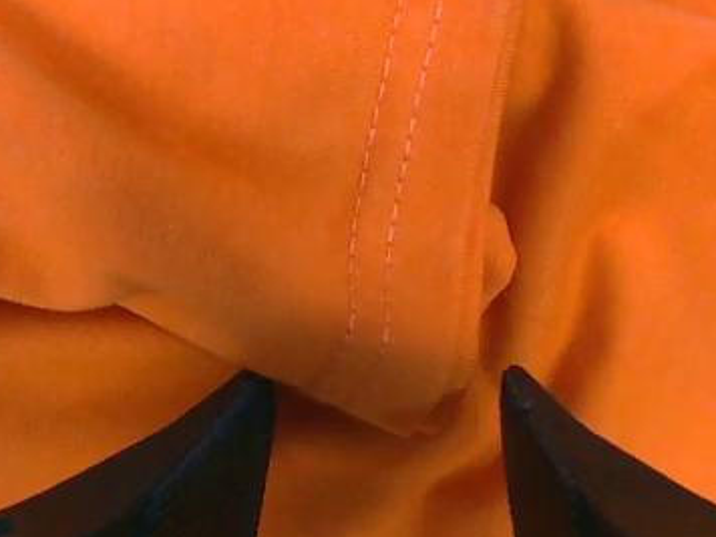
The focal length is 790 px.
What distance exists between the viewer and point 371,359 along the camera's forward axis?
134 mm

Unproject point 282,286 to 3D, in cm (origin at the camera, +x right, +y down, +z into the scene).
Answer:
(-1.2, 0.3, 12.7)

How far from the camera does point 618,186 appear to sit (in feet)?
0.47

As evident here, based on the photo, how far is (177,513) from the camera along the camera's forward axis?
0.09 m

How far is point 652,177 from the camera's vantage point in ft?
0.47

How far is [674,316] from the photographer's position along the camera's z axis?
15.3 cm

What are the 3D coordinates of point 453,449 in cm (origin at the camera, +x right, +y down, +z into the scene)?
(2.0, 3.7, 15.9)

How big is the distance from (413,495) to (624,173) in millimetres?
77

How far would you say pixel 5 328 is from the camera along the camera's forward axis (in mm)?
139

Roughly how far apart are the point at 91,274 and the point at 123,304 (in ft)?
0.03

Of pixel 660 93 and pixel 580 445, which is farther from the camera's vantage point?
pixel 660 93

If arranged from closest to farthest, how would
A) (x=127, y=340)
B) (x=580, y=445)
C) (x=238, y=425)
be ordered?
(x=580, y=445), (x=238, y=425), (x=127, y=340)

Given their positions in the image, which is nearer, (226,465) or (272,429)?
(226,465)

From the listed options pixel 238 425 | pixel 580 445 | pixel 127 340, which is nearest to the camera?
pixel 580 445

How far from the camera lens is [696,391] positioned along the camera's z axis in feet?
0.52

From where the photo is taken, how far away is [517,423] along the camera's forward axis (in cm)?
12.0

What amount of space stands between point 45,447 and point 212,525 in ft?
0.18

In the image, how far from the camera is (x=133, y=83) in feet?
0.38

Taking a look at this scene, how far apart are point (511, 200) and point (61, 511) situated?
0.302ft

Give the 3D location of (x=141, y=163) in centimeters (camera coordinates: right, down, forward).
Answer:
(-3.2, -1.5, 11.9)

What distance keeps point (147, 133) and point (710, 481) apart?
13.7 centimetres

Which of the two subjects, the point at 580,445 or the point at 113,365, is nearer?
the point at 580,445

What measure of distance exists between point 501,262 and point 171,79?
0.06m
